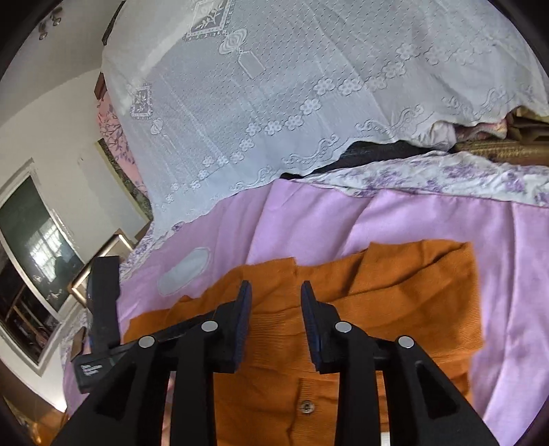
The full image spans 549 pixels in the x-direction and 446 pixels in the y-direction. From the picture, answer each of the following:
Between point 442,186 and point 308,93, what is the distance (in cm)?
35.4

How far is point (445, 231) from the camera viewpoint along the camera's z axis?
211 mm

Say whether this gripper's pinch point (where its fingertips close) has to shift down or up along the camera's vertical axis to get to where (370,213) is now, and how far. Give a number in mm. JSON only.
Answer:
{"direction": "up", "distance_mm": 66}

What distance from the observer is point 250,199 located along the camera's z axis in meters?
0.55

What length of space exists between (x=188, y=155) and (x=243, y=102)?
0.994 ft

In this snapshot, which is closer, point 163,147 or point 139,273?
point 139,273

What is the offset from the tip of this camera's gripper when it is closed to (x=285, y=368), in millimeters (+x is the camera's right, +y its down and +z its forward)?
(9, 98, 50)

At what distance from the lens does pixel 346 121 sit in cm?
42.5

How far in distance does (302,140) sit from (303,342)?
0.47 meters

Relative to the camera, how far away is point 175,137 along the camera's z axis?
640 millimetres

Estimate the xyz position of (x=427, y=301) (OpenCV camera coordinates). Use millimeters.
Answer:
(151, 67, 162)

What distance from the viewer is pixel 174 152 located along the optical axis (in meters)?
0.68

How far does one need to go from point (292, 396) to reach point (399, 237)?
0.23 metres

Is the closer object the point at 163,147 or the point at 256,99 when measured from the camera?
the point at 256,99

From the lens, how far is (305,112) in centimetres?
44.8

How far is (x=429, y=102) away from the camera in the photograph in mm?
282

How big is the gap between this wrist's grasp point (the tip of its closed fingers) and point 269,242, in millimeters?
241

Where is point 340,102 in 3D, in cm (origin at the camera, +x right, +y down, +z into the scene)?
(14.6, -29.8, 39.9)

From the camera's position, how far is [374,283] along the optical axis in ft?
0.69

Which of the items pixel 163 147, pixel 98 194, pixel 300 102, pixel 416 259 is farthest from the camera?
pixel 98 194

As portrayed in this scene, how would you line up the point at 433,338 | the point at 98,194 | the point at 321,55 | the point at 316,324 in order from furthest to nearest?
the point at 98,194, the point at 321,55, the point at 433,338, the point at 316,324

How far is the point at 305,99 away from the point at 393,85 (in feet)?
0.69

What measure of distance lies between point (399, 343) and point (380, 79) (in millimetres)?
479

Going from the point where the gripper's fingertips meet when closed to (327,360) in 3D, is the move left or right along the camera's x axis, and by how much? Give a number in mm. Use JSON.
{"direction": "right", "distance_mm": 18}

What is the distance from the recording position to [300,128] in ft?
1.59

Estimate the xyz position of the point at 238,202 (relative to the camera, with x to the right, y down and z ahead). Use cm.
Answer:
(-10.2, -8.4, 57.6)

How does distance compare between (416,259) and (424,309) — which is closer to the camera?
(424,309)
